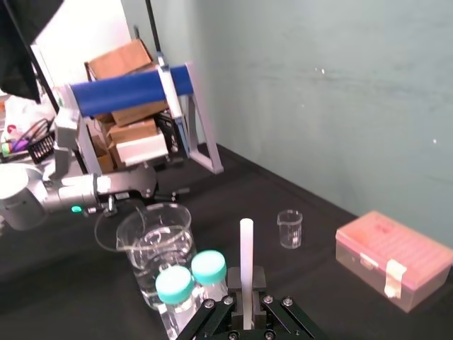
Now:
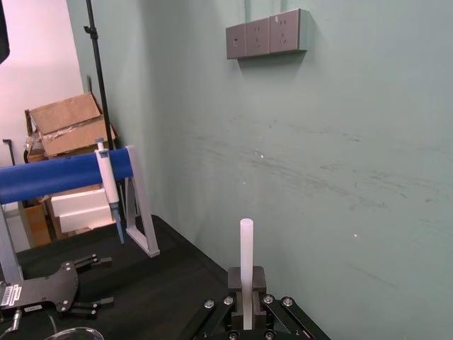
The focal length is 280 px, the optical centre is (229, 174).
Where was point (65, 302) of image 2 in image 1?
[148, 190]
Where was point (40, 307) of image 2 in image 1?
[128, 195]
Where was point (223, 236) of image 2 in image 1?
[281, 166]
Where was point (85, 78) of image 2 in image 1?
[132, 29]
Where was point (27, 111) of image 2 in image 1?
[86, 63]
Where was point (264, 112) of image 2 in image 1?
[325, 18]
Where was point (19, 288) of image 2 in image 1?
[108, 179]
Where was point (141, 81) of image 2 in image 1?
[188, 17]
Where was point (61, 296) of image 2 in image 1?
[144, 186]
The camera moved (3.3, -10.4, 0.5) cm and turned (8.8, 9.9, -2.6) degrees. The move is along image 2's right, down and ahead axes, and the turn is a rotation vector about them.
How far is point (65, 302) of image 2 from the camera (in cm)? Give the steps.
Same point in image 1: (148, 190)
Lens distortion: small
Corrected for the turn = (148, 190) rotated by (-8.8, -9.9, 2.6) degrees = (88, 231)
Disparity in y = 231 - 302 = -71 px
Pixels from centre = 231 - 174 = 57 px
Depth = (focal length * move down - pixels from centre * move ahead) / disparity = (280 * (-10.4) - 57 * 0.5) / (-71) = (-2912 - 28.5) / (-71) = -2940.5 / (-71) = 41.4 cm
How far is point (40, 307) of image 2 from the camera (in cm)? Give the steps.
Same point in image 1: (128, 195)
Lens distortion: small
Corrected for the turn = (128, 195) rotated by (-8.8, -9.9, 2.6) degrees = (64, 237)
Disparity in y = 237 - 307 = -70 px
Pixels from centre = 237 - 174 = 63 px
Depth = (focal length * move down - pixels from centre * move ahead) / disparity = (280 * (-10.4) - 63 * 0.5) / (-70) = (-2912 - 31.5) / (-70) = -2943.5 / (-70) = 42.0 cm
